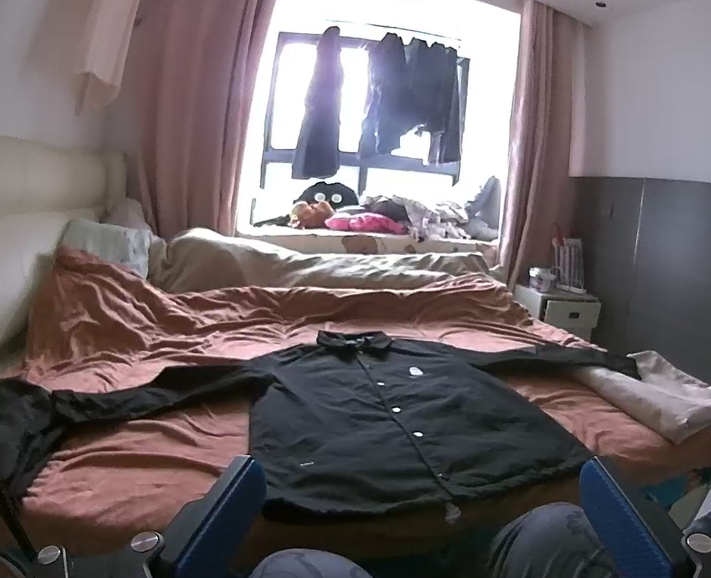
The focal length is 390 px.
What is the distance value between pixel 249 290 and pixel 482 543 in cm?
108.3

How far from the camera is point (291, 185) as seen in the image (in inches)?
101.03

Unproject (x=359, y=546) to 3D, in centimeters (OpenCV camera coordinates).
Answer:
(-0.5, 28.5, 37.1)

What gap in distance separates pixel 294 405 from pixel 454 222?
200.9 centimetres

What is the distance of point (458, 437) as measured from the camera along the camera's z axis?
54.2 cm

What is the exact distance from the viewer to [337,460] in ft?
1.595

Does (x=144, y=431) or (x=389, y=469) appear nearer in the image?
(x=389, y=469)

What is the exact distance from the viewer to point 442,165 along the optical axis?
2683mm

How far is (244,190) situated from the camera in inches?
80.84

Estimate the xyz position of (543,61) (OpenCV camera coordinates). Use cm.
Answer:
(106.8, -146.3, 193.9)

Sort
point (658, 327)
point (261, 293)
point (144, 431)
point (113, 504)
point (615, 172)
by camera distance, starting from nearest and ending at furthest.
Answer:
point (113, 504), point (144, 431), point (261, 293), point (658, 327), point (615, 172)

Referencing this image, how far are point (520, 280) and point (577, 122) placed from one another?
1199 millimetres

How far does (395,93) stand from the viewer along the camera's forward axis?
2.339m

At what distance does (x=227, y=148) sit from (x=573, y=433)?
74.36 inches

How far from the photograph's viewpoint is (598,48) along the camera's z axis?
1.881 metres

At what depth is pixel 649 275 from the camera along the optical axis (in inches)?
62.43

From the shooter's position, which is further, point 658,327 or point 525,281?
point 525,281

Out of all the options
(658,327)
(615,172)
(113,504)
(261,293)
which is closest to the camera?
(113,504)

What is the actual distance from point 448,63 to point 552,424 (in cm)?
250.6

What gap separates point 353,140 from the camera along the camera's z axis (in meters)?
2.523

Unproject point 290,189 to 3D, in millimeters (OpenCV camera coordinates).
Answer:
(-447, -672, 2578)

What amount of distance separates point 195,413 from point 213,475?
187 mm

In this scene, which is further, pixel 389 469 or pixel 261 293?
pixel 261 293
